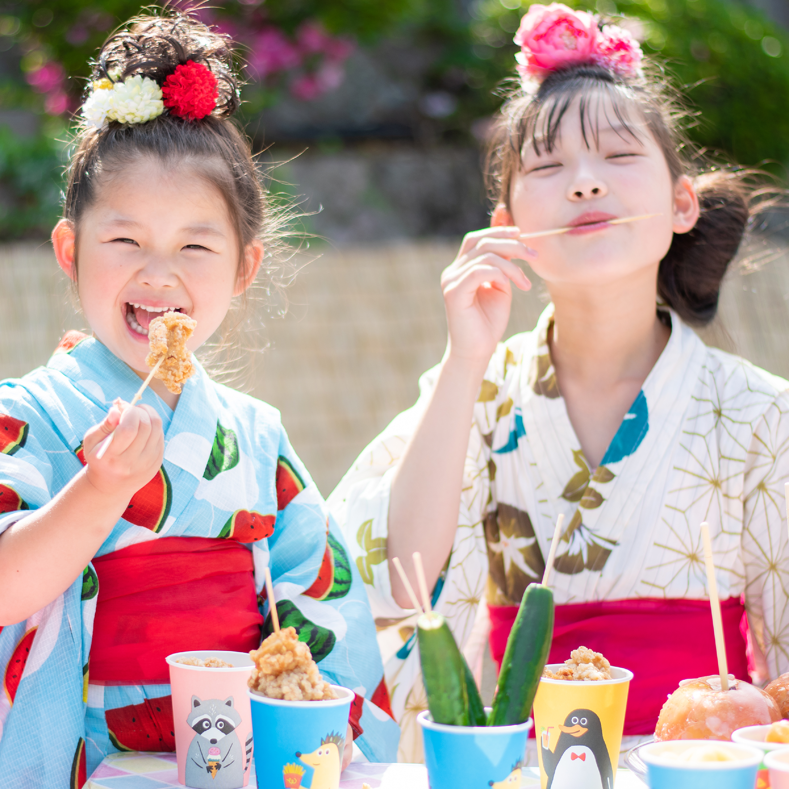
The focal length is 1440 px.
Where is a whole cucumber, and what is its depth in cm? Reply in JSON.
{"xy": [524, 658], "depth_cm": 93.7}
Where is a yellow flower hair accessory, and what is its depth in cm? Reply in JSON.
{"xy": [123, 102], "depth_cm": 123.7}
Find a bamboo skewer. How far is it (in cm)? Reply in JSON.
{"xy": [716, 610], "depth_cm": 97.6}
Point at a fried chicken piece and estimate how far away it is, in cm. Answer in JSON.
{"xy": [288, 670], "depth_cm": 97.0}
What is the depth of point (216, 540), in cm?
121.0
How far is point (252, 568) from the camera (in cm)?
123.7
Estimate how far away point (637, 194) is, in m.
1.398
